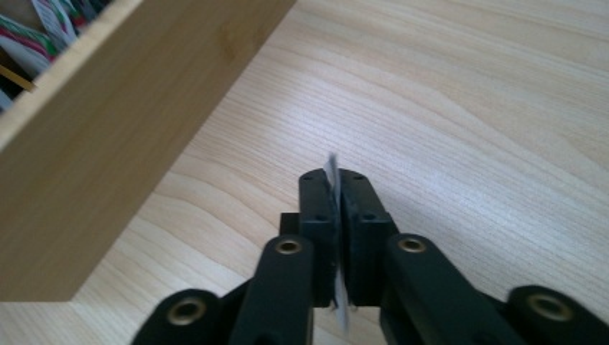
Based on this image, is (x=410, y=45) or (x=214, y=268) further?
(x=410, y=45)

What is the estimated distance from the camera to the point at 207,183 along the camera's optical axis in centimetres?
17.3

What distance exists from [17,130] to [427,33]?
204 mm

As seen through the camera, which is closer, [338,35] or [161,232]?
[161,232]

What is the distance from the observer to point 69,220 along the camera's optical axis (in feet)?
0.46

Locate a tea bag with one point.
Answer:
(331, 173)

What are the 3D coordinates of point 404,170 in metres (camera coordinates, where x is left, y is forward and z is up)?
(-0.051, 0.158, 0.001)

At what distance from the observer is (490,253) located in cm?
13.7

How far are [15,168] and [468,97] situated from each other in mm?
205

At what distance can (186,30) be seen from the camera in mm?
150

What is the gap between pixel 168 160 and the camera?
0.18m

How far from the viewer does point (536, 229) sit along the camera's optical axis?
13.7cm

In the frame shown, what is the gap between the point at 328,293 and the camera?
0.260ft

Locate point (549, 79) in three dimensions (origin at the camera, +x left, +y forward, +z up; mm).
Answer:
(-129, 163, 49)

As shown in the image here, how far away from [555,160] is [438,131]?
0.05 meters

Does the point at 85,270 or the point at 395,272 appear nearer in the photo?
the point at 395,272

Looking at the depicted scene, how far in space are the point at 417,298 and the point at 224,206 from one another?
0.419 feet

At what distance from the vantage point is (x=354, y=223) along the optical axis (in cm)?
7.8
